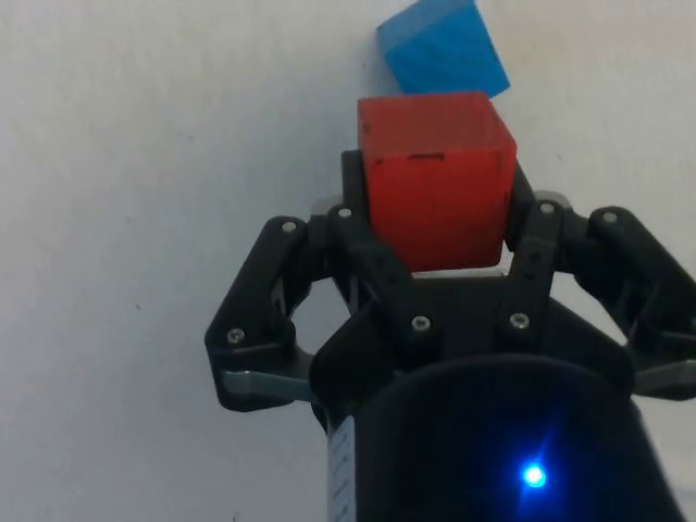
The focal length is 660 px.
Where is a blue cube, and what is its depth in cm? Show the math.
Pixel: (446, 49)
Edge pixels: (394, 75), (488, 34)
Span in pixels = sqrt((488 - 394)**2 + (75 - 34)**2) = 103 px
Physical span ~ 4.9 cm
Distance from the camera = focal length * physical span / span in pixels = 660 * 4.9 / 103 = 31.4 cm
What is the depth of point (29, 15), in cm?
35.7
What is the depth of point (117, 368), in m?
0.500
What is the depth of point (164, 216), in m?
0.429
